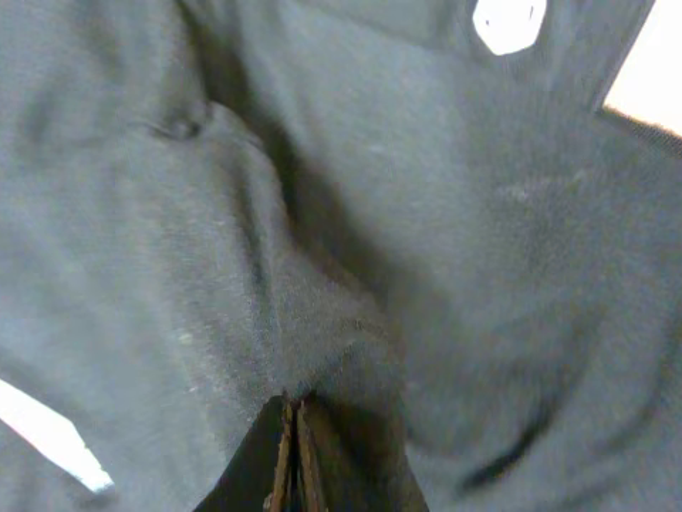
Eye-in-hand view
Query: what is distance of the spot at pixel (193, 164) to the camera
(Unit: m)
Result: It's about 0.158 m away.
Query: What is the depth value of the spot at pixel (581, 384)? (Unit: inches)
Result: Approximately 6.0 in.
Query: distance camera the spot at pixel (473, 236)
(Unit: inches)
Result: Maybe 6.0 in.
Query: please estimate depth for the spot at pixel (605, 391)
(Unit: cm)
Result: About 15.0 cm.
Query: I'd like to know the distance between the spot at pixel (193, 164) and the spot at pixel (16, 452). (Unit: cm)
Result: I'd say 15.3 cm.
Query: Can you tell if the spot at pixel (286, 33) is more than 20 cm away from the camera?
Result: no
